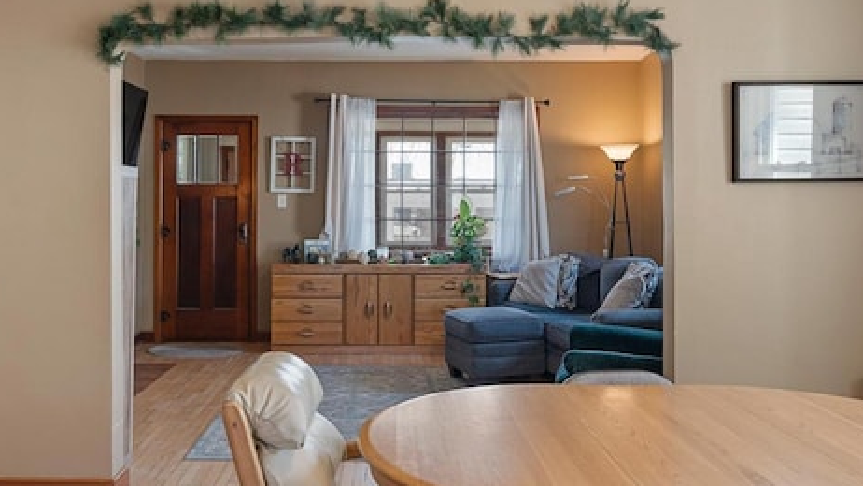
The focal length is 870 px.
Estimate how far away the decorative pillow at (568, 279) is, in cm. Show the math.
Edges: (571, 254), (565, 310)
Actual size: about 39.5 cm
Size in the image = sqrt((571 - 565)^2 + (310 - 254)^2) = 56 px
Depth = focal length * actual size / size in the image = 870 * 39.5 / 56 = 613.7 cm
